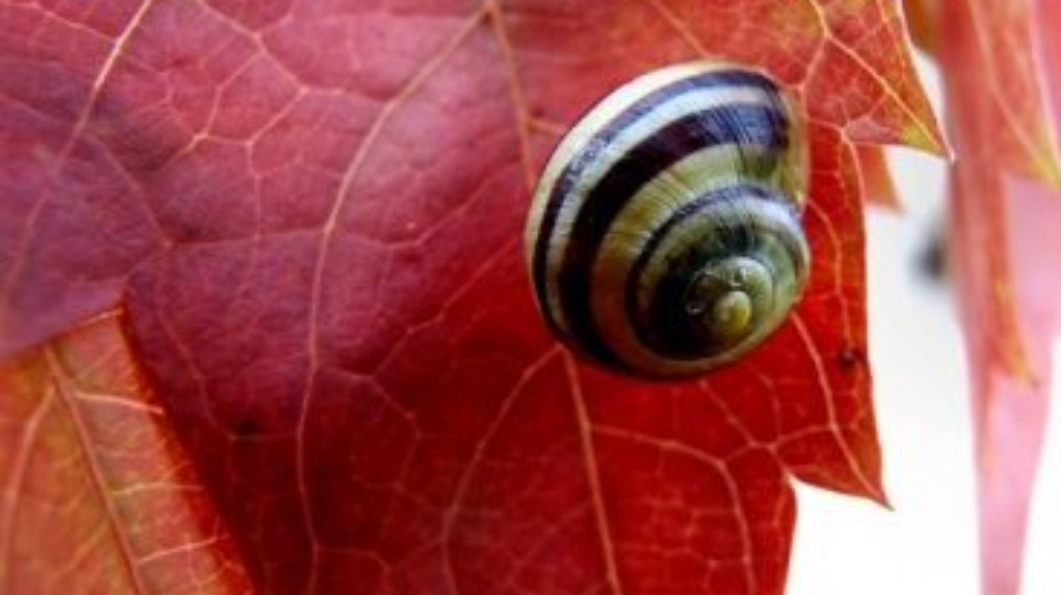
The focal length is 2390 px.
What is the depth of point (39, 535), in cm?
13.4
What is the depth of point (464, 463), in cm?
13.3
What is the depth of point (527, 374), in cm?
13.6
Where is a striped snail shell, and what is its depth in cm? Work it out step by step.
Position in the image: (675, 220)
Endpoints: (605, 365), (747, 67)
Apparent size = sqrt((747 - 605)^2 + (365 - 67)^2) = 330 px
Real size: about 1.9 cm
Depth = focal length * real size / apparent size = 2390 * 1.9 / 330 = 13.8 cm
